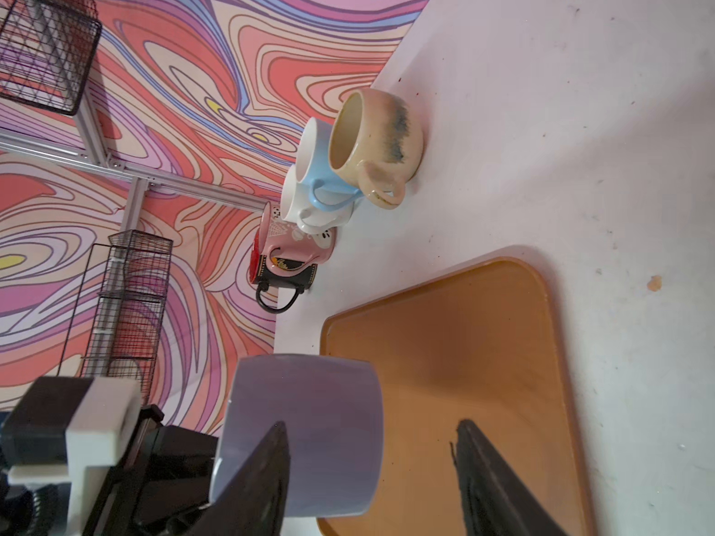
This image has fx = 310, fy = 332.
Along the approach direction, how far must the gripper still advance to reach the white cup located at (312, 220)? About 14.9 in
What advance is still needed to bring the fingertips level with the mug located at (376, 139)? About 10.5 in
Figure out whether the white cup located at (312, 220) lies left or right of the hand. Left
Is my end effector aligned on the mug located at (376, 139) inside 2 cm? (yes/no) No
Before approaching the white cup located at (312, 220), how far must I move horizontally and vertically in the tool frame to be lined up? Left by 3.5 in, then down by 2.6 in
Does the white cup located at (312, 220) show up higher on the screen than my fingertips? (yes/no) Yes
